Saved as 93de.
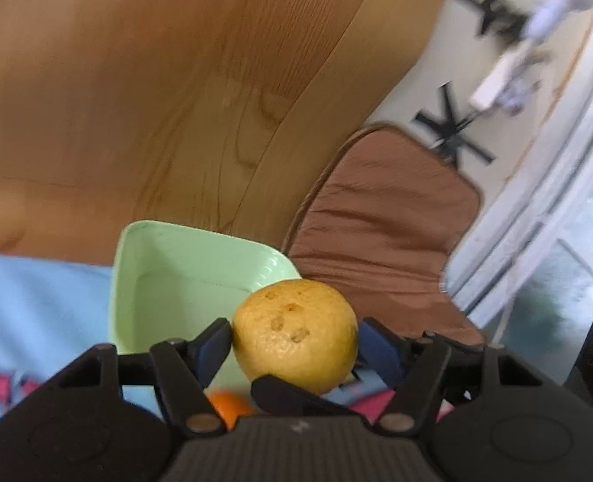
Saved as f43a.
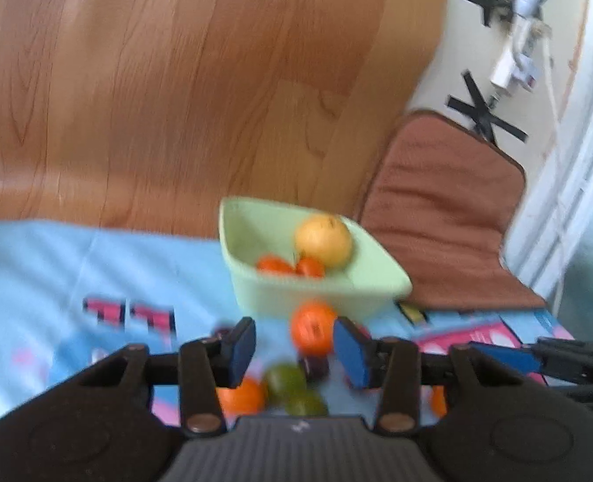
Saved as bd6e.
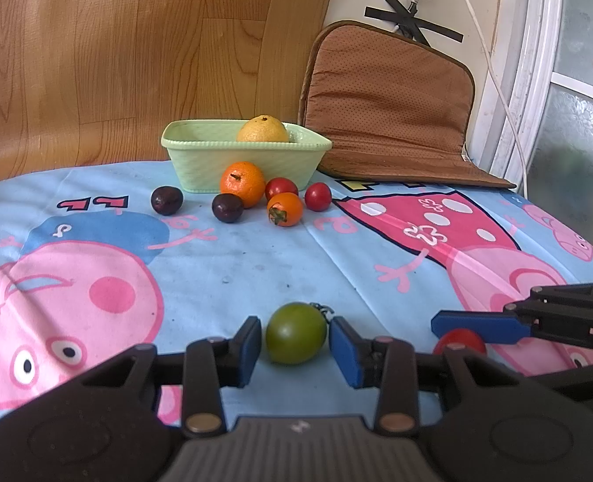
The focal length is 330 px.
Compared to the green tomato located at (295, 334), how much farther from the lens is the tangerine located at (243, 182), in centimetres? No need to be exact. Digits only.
13
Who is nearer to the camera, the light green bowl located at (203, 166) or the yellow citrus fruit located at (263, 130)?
light green bowl
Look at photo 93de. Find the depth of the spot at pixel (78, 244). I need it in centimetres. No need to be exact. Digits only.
27
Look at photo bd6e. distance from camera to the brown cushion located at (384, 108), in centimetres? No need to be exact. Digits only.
51
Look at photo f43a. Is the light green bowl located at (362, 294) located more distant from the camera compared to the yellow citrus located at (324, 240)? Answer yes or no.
No.
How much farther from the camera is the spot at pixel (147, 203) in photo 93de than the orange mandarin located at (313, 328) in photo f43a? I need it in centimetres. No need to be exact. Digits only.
8
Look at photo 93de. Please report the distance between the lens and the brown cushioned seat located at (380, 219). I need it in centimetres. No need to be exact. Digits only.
43
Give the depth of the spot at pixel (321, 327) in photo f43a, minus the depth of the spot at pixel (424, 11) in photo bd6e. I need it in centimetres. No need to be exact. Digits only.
-21
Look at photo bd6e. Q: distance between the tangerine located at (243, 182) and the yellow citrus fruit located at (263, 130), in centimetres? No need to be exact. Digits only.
14
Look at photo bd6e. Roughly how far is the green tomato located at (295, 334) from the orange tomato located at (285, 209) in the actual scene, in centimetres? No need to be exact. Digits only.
13
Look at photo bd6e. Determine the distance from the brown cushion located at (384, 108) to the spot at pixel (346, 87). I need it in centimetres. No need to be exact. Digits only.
9
